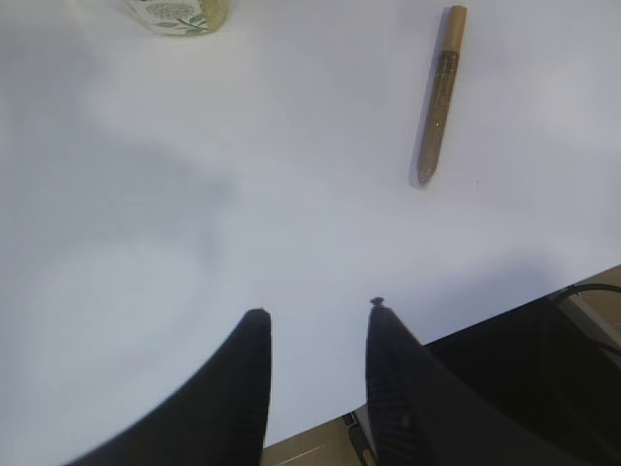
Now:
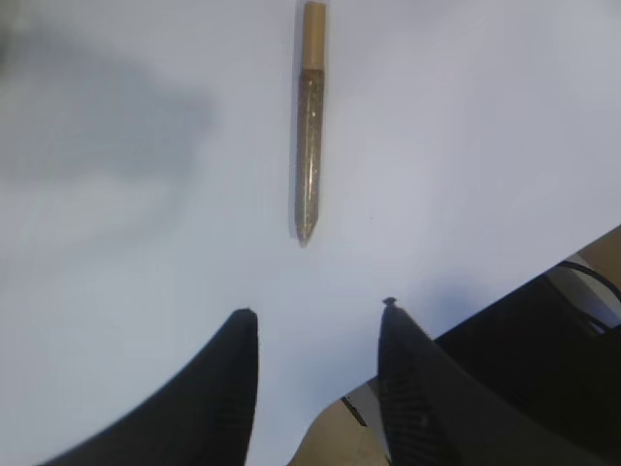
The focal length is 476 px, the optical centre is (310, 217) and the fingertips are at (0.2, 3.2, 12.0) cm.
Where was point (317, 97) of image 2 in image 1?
[451, 73]
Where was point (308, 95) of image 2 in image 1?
[444, 70]
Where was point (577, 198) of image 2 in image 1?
out of view
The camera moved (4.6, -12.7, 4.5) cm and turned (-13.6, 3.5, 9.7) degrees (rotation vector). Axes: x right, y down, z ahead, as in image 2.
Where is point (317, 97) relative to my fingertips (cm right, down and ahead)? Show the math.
Same point in image 1: (451, 73)
Lens distortion: small
With the camera's turn undone = (451, 73) rotated by (13.6, -3.5, -9.7) degrees = (395, -81)
Parallax in y = -81 - 97 = -178 px
Pixels from centre = -81 - 217 = -298 px
Depth = (focal length * move down - pixels from centre * move ahead) / parallax = (476 * (-12.7) - (-298) * 4.5) / (-178) = (-6045.2 - (-1341)) / (-178) = -4704.2 / (-178) = 26.4 cm
Right of the camera = (x - centre x) * depth / focal length = (317 - 310) * 26.4 / 476 = 0.4 cm
Down from the camera = (y - centre y) * depth / focal length = (97 - 217) * 26.4 / 476 = -6.7 cm
Offset = (right, down, depth) - fingertips = (0.4, -6.7, 26.4) - (0.2, 3.2, 12.0) = (0.2, -9.9, 14.4) cm
Between the fingers? no
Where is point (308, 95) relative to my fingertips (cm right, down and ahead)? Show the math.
Same point in image 1: (444, 70)
Lens distortion: small
With the camera's turn undone = (444, 70) rotated by (13.6, -3.5, -9.7) degrees = (387, -84)
Parallax in y = -84 - 95 = -179 px
Pixels from centre = -84 - 217 = -301 px
Depth = (focal length * move down - pixels from centre * move ahead) / parallax = (476 * (-12.7) - (-301) * 4.5) / (-179) = (-6045.2 - (-1354.5)) / (-179) = -4690.7 / (-179) = 26.2 cm
Right of the camera = (x - centre x) * depth / focal length = (308 - 310) * 26.2 / 476 = -0.1 cm
Down from the camera = (y - centre y) * depth / focal length = (95 - 217) * 26.2 / 476 = -6.7 cm
Offset = (right, down, depth) - fingertips = (-0.1, -6.7, 26.2) - (0.2, 3.2, 12.0) = (-0.3, -9.9, 14.2) cm
Between the fingers? no
